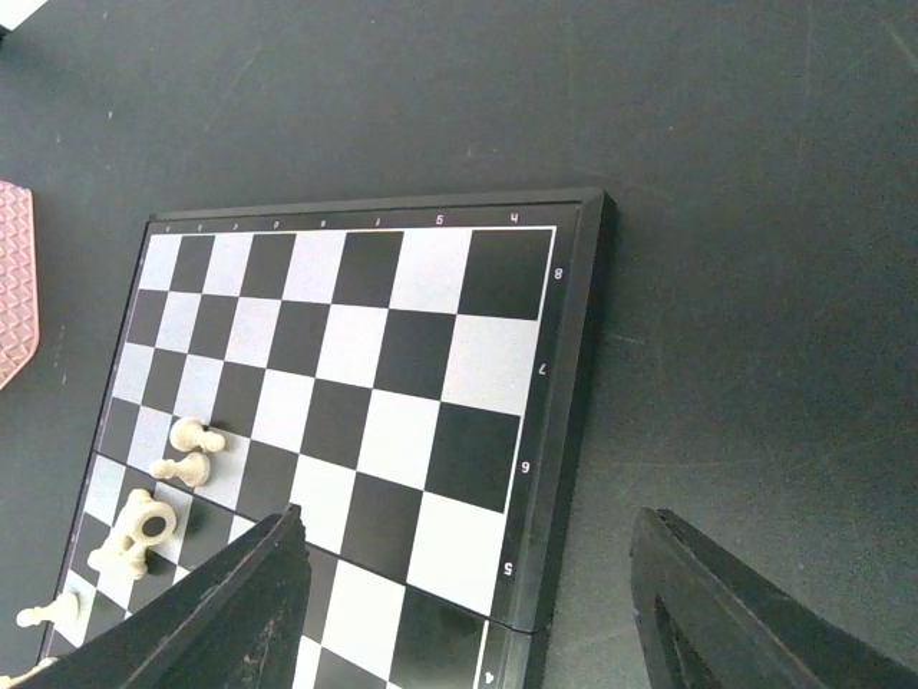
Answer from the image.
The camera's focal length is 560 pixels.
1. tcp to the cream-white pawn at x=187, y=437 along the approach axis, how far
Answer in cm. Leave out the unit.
13.5
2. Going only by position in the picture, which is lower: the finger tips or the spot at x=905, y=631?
the spot at x=905, y=631
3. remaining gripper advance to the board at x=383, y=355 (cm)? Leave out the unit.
12.0
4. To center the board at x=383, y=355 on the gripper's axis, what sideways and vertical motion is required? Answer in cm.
left 3.2; down 2.6
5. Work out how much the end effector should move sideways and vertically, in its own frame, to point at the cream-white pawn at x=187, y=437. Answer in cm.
left 12.5; down 7.5
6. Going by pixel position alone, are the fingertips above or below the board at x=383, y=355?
below
